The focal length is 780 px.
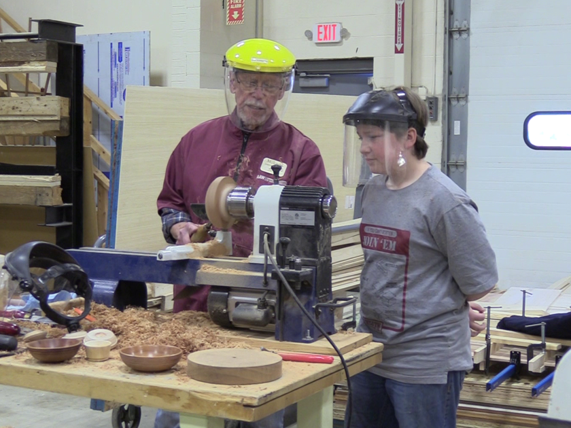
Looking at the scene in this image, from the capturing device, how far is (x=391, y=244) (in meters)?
2.19

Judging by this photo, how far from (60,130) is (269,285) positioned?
3869 millimetres

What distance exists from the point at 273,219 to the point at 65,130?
3842 mm

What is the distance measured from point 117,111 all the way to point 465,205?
6.12 metres

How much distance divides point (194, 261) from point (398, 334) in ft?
1.98

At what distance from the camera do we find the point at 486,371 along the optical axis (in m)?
3.29

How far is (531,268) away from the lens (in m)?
6.01

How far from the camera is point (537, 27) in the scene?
5953 millimetres

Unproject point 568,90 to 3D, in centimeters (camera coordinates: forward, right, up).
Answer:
(587, 210, 92)

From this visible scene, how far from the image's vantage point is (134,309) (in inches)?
89.2

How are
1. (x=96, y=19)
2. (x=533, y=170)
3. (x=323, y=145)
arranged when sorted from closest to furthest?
(x=323, y=145) → (x=533, y=170) → (x=96, y=19)

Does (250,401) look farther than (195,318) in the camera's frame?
No

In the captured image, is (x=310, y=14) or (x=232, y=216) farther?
(x=310, y=14)

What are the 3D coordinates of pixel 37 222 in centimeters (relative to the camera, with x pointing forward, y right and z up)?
(655, -210, -7)

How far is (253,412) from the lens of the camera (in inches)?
60.7

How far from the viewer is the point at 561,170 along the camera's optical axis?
5.91m

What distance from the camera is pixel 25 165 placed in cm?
589

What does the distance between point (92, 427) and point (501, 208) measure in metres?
3.56

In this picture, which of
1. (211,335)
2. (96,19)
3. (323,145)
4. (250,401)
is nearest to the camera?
(250,401)

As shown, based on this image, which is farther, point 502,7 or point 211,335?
point 502,7

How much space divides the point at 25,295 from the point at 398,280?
3.66 ft

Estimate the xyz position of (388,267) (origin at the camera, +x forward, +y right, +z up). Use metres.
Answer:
(2.21, 0.29, -0.15)

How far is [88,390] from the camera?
1703mm
